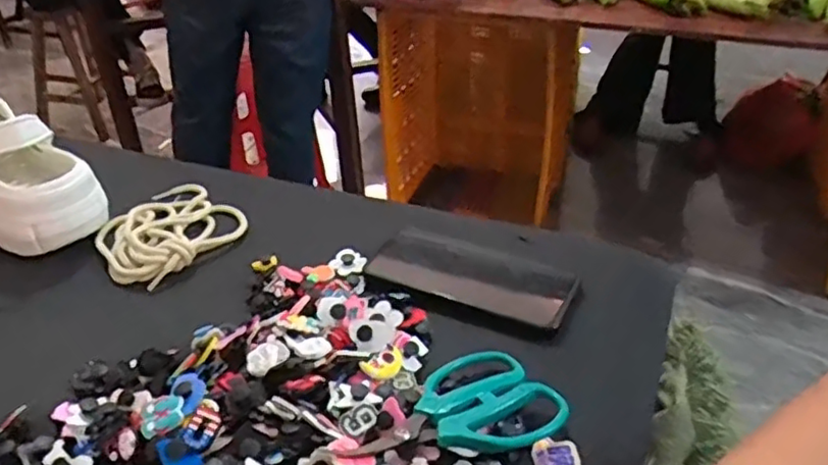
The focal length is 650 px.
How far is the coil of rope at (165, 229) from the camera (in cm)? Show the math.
Opposite edges: (112, 281), (236, 207)
Real span across the line of sight ≈ 13.3 cm
Span in pixels = √((236 − 112)² + (281 − 207)²) = 144 px
Depth = focal length × real span / span in pixels = 650 × 13.3 / 144 = 60.0 cm
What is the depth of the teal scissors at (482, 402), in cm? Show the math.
Opposite edges: (414, 407), (569, 407)
Real span across the line of sight ≈ 9.6 cm
Span in pixels = 569 − 414 = 155 px
Depth = focal length × real span / span in pixels = 650 × 9.6 / 155 = 40.3 cm
